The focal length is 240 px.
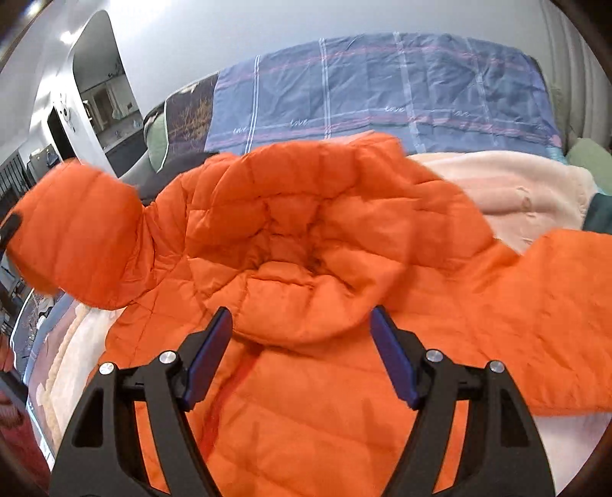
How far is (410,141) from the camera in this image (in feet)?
2.144

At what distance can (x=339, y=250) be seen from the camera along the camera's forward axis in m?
0.234

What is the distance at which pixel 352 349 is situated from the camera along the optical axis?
0.195m

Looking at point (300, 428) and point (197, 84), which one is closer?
point (300, 428)

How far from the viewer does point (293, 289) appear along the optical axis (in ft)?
0.740

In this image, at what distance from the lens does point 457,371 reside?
61mm

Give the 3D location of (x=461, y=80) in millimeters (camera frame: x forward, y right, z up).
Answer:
(548, 588, 632)

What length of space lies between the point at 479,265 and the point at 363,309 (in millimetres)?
143

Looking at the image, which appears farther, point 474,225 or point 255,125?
point 255,125

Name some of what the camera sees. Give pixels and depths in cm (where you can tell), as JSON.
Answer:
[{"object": "blue plaid sheet", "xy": [383, 88], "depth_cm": 67.3}, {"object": "cream fleece garment", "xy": [516, 191]}, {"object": "orange puffer jacket", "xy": [314, 245], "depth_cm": 25.4}]

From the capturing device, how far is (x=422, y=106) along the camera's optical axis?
640 mm

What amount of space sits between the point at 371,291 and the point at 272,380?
12.0 cm

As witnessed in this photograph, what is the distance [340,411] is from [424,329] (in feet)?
0.340

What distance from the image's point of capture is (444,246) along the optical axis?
218 millimetres

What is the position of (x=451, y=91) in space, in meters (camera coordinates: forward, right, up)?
(0.580, 0.540, 0.576)

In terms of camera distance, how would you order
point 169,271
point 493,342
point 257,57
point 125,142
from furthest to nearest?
point 125,142 → point 257,57 → point 169,271 → point 493,342

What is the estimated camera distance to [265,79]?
0.803 meters

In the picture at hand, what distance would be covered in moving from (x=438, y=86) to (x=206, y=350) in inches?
38.33
